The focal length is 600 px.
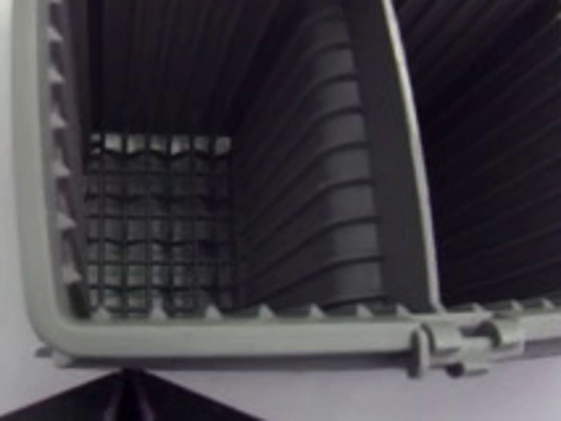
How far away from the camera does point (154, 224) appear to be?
0.191 m

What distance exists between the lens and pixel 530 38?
159 millimetres

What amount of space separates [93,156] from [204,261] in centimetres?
5.1

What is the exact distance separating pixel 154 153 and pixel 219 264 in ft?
0.142

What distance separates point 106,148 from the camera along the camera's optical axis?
0.192m

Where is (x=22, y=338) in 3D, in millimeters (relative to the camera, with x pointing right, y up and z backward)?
(-79, -40, -169)

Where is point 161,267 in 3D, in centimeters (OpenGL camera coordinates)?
(-3.8, -1.8, -18.8)

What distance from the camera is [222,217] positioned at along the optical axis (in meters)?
0.197

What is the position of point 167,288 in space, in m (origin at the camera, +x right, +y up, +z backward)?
(-0.036, -0.025, -0.186)

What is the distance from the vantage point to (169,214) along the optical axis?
0.631 feet

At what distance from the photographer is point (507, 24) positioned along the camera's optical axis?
0.164 m

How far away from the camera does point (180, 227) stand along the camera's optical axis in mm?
193

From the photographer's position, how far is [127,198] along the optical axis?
0.190 metres

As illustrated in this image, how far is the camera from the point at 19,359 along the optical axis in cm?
16.7
